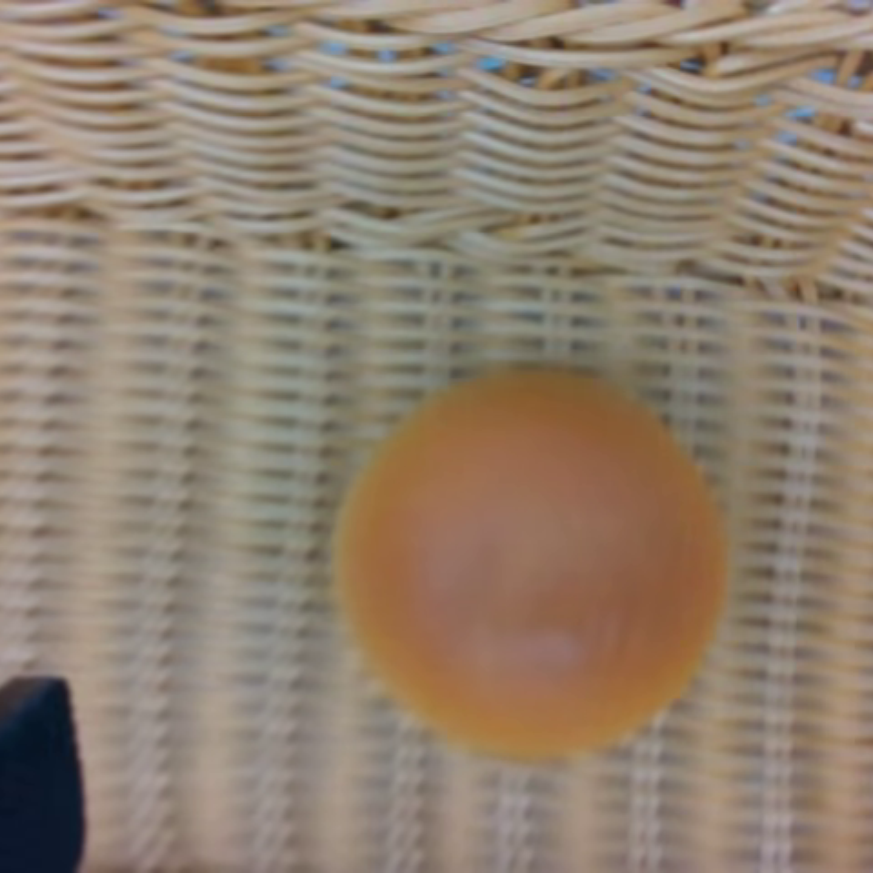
1. how far till the fingertips are even with the red-yellow fruit
Measure in inches.
Around 2.1 in.
2. How far across, left or right, is the red-yellow fruit from the jaws? Measure in inches.
0.4 in right.
